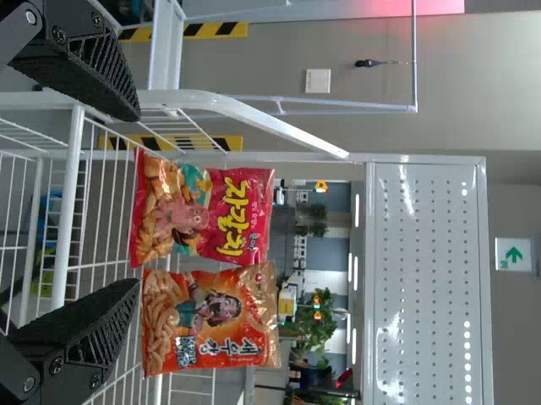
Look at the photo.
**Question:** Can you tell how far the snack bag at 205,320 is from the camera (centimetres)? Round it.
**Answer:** Estimated at 51 centimetres.

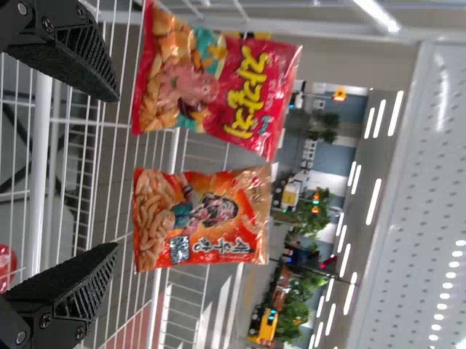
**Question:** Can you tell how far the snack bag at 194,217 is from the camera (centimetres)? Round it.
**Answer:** Estimated at 42 centimetres.

